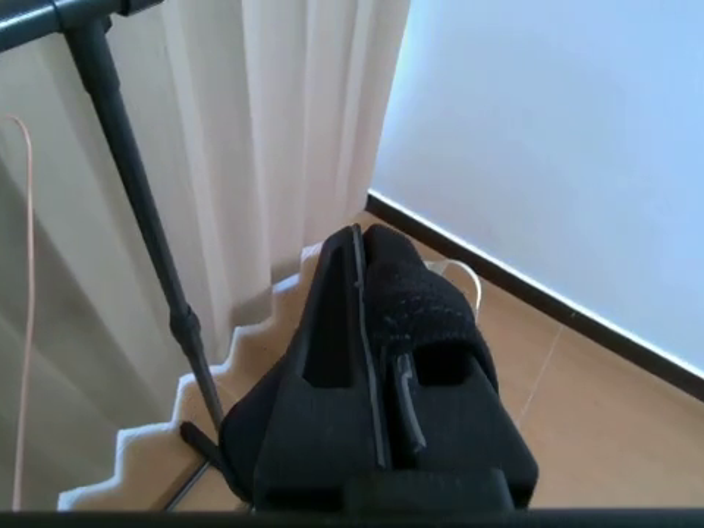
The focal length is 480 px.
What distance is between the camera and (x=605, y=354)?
1.532 m

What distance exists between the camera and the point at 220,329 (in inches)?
49.13

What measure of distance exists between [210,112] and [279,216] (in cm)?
46.3

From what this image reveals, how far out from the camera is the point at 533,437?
1.350 metres

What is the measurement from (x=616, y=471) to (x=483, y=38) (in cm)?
116.9

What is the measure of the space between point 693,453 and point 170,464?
1.411 meters

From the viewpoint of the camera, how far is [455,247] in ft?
5.325

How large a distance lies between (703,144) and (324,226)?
3.232 feet

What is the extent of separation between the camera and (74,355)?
2.761 feet

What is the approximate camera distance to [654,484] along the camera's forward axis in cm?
129.6

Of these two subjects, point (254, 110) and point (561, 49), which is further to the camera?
point (561, 49)

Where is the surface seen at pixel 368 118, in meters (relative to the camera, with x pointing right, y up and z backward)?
(0.045, 0.412, -1.355)

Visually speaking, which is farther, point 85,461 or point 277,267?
point 277,267

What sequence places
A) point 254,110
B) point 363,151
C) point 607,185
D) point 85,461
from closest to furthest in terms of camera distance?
1. point 254,110
2. point 85,461
3. point 607,185
4. point 363,151

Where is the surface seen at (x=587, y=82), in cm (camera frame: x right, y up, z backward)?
(51.4, 39.8, -107.2)

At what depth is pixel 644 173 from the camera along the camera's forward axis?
1132mm

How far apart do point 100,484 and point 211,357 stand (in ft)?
1.329

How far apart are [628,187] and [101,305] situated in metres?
1.173

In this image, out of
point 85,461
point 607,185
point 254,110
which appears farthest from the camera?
point 607,185

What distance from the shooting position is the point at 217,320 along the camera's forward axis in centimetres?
120.5

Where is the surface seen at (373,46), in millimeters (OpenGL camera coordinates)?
(47, 509, -1121)

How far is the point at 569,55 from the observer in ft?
3.466
